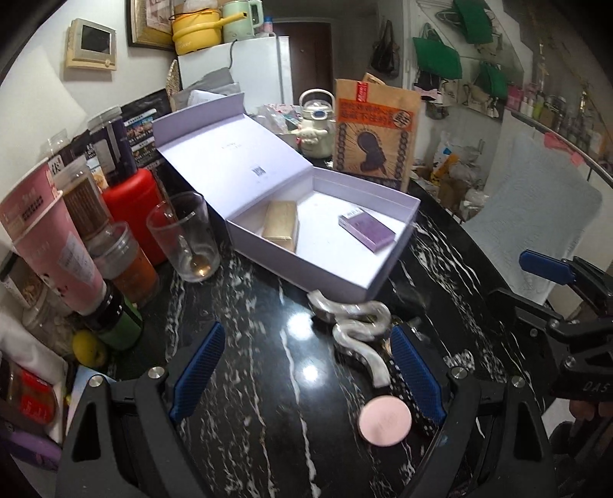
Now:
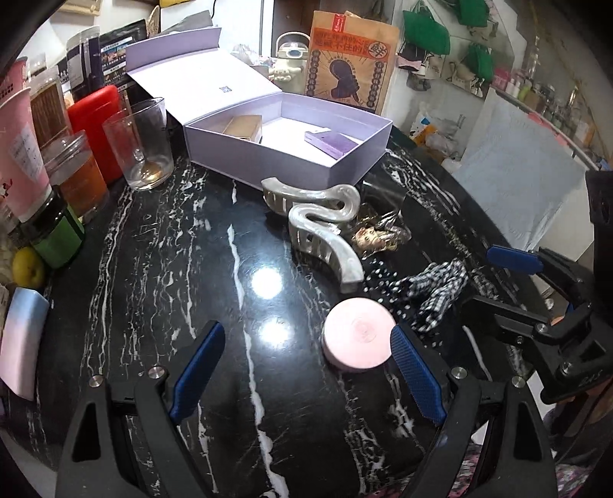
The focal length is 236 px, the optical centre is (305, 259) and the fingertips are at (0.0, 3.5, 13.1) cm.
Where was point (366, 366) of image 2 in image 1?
[389, 443]
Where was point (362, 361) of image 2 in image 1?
[386, 440]
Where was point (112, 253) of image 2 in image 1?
[177, 346]
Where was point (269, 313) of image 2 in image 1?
[319, 405]
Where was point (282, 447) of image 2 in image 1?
[328, 493]
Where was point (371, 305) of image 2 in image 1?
[394, 402]
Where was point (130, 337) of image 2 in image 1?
[207, 421]
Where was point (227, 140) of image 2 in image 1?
[270, 245]
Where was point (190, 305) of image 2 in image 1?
[257, 399]
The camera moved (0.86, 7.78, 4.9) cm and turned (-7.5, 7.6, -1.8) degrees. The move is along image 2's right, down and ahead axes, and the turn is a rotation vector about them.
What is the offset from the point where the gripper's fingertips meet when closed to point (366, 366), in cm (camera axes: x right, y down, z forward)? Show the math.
In image 1: (389, 443)
Lens distortion: too large to triangulate
Estimated depth ≈ 12.9 cm
Right of the camera ≈ 3.7 cm
Down from the camera ≈ 6.5 cm
Offset = (right, down, depth) − fingertips = (3.7, 6.5, 12.9) − (0.0, 3.5, 13.1) = (3.7, 3.0, -0.2) cm
Between the fingers? no
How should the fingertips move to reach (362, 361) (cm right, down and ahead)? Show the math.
In image 1: (386, 440)
Lens distortion: too large to triangulate
Estimated depth ≈ 13.1 cm
Right of the camera ≈ 3.4 cm
Down from the camera ≈ 6.2 cm
Offset = (right, down, depth) − fingertips = (3.4, 6.2, 13.1) − (0.0, 3.5, 13.1) = (3.4, 2.7, 0.0) cm
Between the fingers? no
